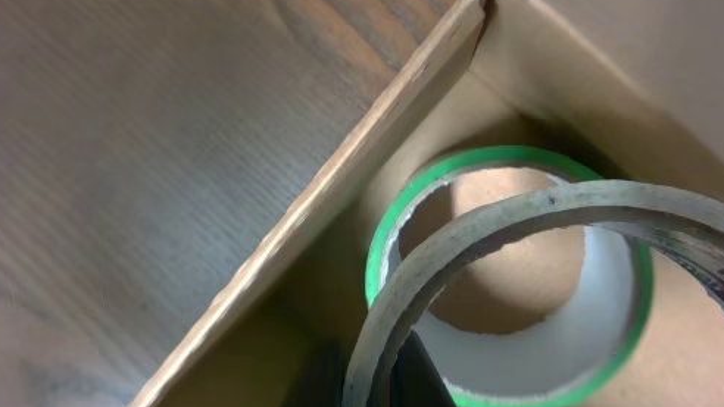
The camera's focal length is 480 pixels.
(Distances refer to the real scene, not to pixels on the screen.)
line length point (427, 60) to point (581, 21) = 33 millimeters.
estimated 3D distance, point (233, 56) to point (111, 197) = 89 millimeters.
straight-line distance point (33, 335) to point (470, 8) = 263 millimeters.
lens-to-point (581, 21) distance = 98 millimeters.
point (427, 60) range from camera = 100 millimeters.
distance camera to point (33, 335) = 246 millimeters.
